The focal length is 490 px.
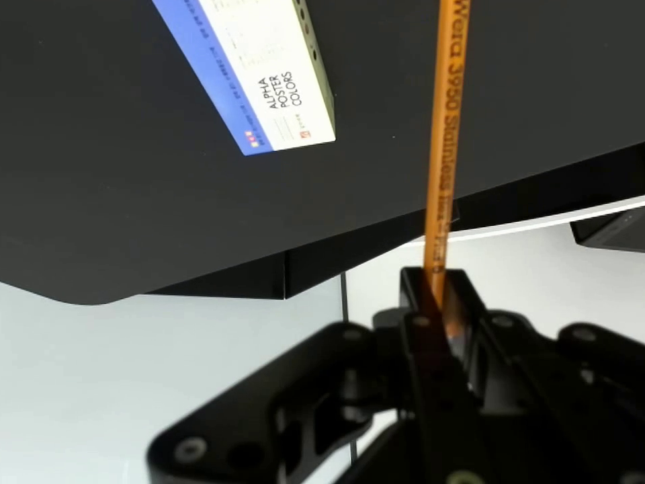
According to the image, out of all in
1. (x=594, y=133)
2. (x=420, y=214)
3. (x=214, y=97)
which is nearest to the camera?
(x=214, y=97)

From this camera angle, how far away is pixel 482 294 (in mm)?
1237

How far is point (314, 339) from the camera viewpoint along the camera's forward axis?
11.9cm

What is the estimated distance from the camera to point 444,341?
11.7 cm

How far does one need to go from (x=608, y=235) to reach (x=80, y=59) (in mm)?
1243

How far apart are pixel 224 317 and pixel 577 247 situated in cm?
98.1

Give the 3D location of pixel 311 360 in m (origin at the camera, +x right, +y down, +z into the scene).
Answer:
(-0.002, 0.026, 0.110)

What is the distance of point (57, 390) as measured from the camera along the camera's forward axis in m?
0.948

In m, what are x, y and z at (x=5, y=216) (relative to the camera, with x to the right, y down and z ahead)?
(-0.325, -0.026, 0.524)

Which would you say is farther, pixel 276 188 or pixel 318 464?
pixel 276 188

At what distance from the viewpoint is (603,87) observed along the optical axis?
386mm

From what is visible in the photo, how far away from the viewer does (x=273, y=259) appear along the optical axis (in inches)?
43.78

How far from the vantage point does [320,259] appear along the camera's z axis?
104.1cm

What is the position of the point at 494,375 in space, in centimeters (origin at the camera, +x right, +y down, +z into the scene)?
(4.2, 3.3, 11.9)

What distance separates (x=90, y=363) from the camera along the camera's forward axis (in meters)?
0.979

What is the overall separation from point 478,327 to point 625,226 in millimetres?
1262

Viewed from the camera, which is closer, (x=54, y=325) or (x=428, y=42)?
(x=428, y=42)

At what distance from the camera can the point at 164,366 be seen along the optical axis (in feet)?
3.307

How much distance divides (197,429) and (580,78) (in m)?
0.400

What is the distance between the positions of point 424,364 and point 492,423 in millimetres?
17

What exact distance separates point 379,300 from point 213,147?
2.656ft

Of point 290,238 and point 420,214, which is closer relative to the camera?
point 290,238

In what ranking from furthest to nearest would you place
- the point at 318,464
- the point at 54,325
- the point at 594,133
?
the point at 54,325 → the point at 594,133 → the point at 318,464
